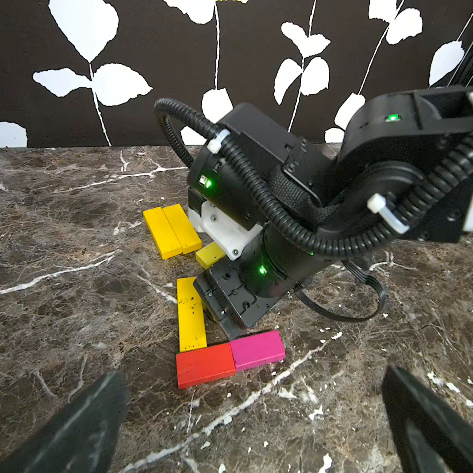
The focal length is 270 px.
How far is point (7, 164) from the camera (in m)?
0.470
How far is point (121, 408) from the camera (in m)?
0.094
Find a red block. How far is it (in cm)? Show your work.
Position in the image: (203, 365)
Opposite edges: (177, 372), (233, 358)
Apparent size = sqrt((233 - 177)^2 + (372 - 358)^2) = 58 px
Actual size: about 5.8 cm
Distance = focal length * actual size / apparent size = 270 * 5.8 / 58 = 27.0 cm
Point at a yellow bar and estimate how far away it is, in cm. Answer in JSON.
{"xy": [168, 245], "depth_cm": 38.3}
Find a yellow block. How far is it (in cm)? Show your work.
Position in the image: (192, 339)
Opposite edges: (185, 277), (193, 349)
Apparent size = sqrt((193 - 185)^2 + (349 - 277)^2) = 72 px
Actual size: about 8.6 cm
Distance = focal length * actual size / apparent size = 270 * 8.6 / 72 = 32.2 cm
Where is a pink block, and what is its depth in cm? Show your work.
Position in the image: (258, 350)
Opposite edges: (233, 356), (282, 344)
Apparent size = sqrt((282 - 233)^2 + (356 - 344)^2) = 50 px
Actual size: about 5.9 cm
Distance = focal length * actual size / apparent size = 270 * 5.9 / 50 = 31.9 cm
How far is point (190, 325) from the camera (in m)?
0.308
